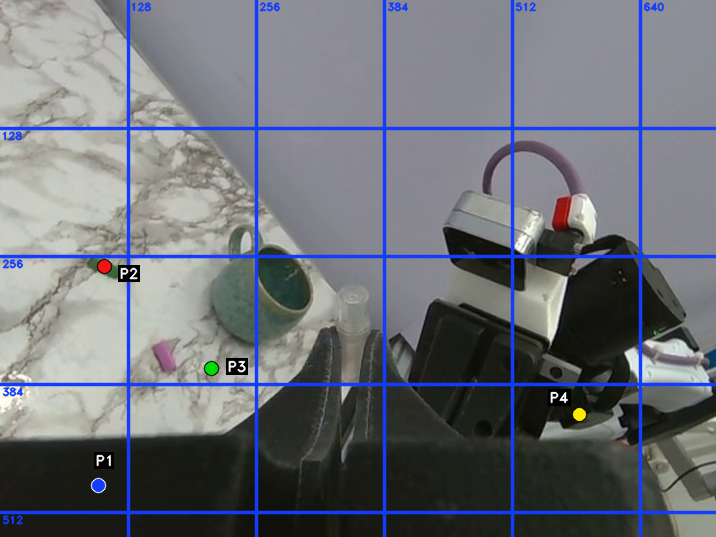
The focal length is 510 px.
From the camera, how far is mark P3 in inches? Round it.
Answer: 22 in
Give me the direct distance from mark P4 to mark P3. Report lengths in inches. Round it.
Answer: 15 in
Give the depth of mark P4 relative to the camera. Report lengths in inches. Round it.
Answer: 14 in
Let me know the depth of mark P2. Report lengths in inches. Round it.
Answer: 21 in
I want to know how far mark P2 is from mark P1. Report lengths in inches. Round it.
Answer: 22 in
